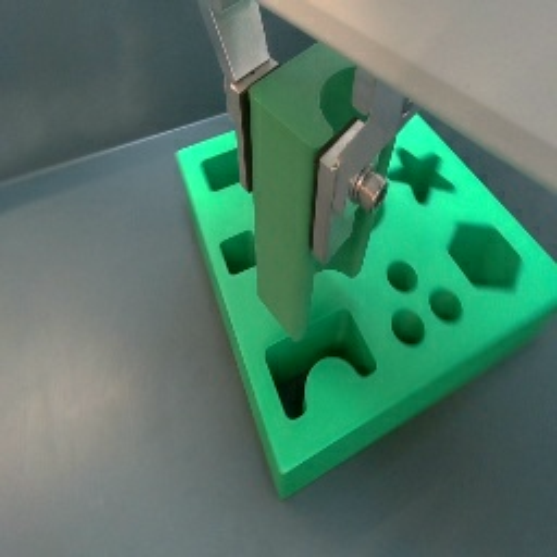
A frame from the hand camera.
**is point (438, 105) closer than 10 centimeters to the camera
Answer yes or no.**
Yes.

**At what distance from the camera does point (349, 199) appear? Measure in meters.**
Approximately 0.116 meters.

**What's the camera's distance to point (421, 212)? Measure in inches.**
Approximately 10.6 inches.

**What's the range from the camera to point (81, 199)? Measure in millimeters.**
Approximately 353 millimeters.

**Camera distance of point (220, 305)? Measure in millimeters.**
Approximately 261 millimeters.

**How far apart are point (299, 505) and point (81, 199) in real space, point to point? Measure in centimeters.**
Approximately 30.8 centimeters.

